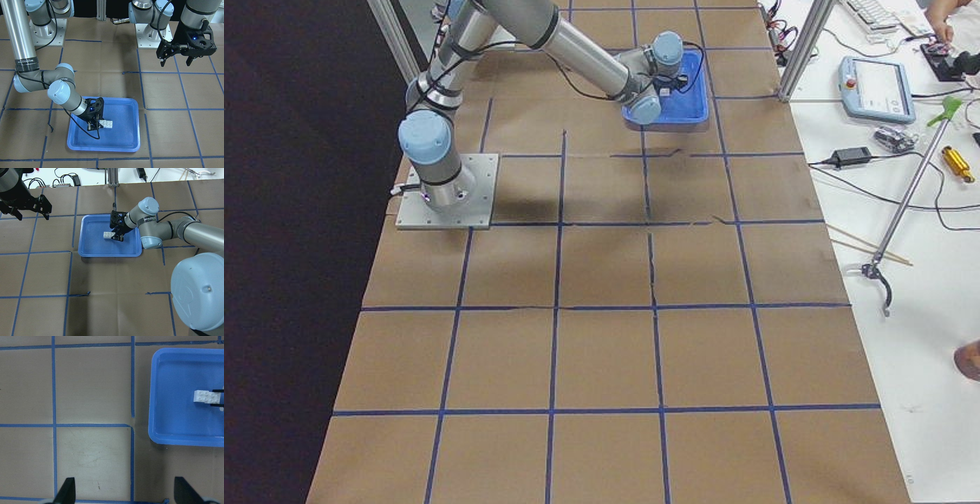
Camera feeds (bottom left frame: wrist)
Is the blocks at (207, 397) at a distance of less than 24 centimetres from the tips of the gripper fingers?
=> nope
